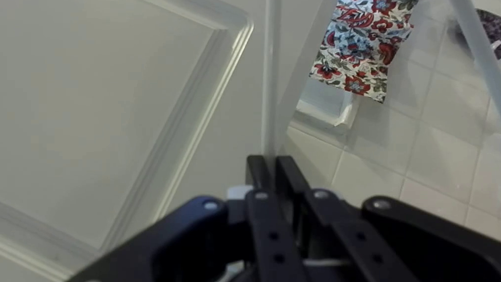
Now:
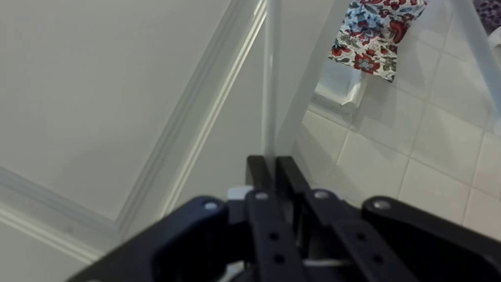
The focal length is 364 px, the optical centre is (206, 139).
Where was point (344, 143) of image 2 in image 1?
[338, 163]
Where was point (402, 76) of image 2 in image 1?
[394, 96]
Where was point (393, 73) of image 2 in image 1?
[383, 94]
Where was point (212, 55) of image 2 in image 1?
[192, 88]
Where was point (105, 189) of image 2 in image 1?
[91, 218]
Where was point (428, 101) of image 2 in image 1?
[422, 120]
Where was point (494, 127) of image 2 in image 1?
[489, 144]
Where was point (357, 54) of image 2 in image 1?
[347, 76]
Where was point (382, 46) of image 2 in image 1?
[372, 68]
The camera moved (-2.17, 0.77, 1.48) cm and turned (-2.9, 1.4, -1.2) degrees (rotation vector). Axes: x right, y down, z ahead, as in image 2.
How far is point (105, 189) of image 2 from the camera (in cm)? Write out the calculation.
In image 1: (91, 218)
Lens distortion: small
With the camera's turn undone = (91, 218) rotated by (2.9, -1.4, 1.2) degrees = (81, 197)
Parallax in x = 81 − 105 = -24 px
Pixels from centre = 81 − 206 = -125 px
Depth = (focal length × move right − pixels from centre × move ahead) ÷ parallax = (364 × (-2.17) − (-125) × 1.48) ÷ (-24) = (-789.88 − (-185)) ÷ (-24) = -604.88 ÷ (-24) = 25.2 cm
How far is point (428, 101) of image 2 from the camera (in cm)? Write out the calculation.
In image 1: (422, 120)
Lens distortion: small
With the camera's turn undone = (422, 120) rotated by (2.9, -1.4, 1.2) degrees = (411, 106)
Parallax in x = 411 − 428 = -17 px
Pixels from centre = 411 − 206 = 205 px
Depth = (focal length × move right − pixels from centre × move ahead) ÷ parallax = (364 × (-2.17) − 205 × 1.48) ÷ (-17) = (-789.88 − 303.4) ÷ (-17) = -1093.28 ÷ (-17) = 64.3 cm
